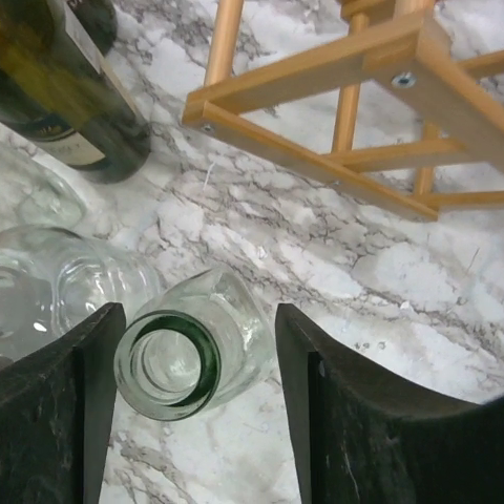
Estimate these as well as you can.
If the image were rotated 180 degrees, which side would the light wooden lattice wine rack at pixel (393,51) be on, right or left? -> Left.
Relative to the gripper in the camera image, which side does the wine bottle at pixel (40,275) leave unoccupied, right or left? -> Right.
